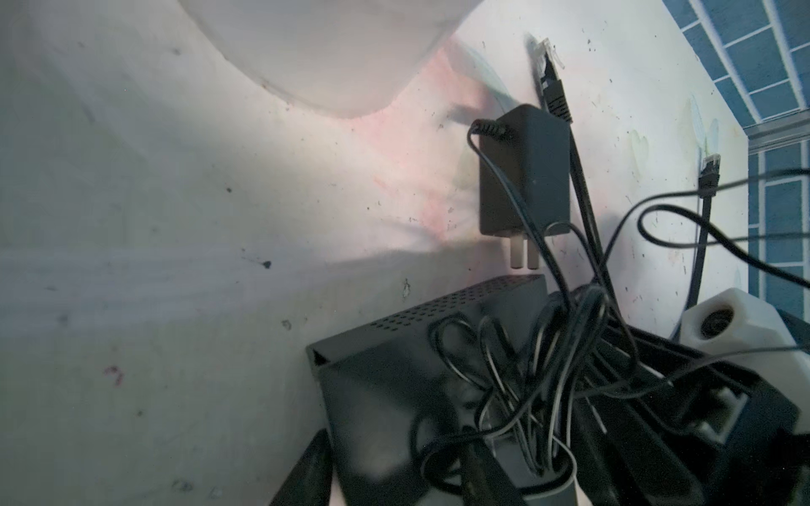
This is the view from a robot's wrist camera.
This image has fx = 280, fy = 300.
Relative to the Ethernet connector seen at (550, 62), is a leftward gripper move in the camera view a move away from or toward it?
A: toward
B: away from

B

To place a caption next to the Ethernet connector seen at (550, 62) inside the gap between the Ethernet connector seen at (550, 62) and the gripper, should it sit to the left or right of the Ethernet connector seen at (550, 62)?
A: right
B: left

B

